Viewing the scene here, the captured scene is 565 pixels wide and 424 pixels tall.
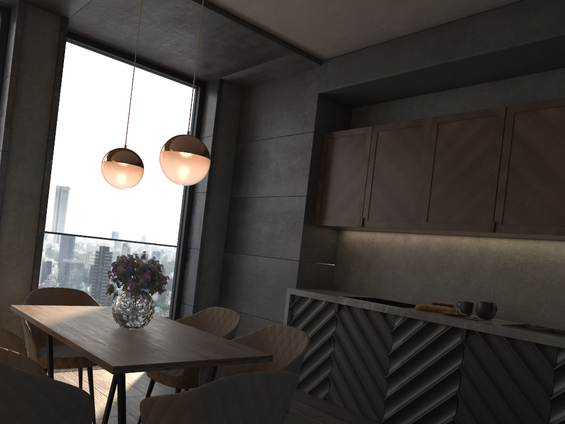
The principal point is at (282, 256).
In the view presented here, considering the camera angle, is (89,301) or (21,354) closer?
(21,354)

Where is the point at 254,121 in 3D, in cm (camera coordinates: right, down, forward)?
(-29, -143, 515)

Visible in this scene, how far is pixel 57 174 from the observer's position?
4398mm

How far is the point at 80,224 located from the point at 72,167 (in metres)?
0.54

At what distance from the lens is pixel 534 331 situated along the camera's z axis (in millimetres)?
2924

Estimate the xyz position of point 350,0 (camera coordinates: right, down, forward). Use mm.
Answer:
(472, -1785, 3400)

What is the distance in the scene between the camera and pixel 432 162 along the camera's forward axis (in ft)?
12.1

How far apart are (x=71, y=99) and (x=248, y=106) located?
5.79 feet

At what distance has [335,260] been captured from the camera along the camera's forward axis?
480 centimetres

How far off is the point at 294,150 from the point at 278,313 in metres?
1.56

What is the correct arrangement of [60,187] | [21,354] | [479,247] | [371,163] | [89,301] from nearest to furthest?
[21,354]
[89,301]
[479,247]
[371,163]
[60,187]

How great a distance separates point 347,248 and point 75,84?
2934 mm

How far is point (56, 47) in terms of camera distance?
4065 millimetres

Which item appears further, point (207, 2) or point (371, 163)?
point (371, 163)

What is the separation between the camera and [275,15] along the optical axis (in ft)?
12.2

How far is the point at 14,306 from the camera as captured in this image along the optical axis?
111 inches

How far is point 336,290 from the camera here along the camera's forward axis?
15.6 ft

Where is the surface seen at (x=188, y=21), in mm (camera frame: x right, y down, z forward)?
(-752, -1878, 3897)

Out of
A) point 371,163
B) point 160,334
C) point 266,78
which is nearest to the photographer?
point 160,334

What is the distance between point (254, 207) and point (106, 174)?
2.38m

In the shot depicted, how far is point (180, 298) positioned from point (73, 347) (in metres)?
3.25

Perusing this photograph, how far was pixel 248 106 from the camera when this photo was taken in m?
5.26

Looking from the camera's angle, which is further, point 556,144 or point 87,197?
point 87,197
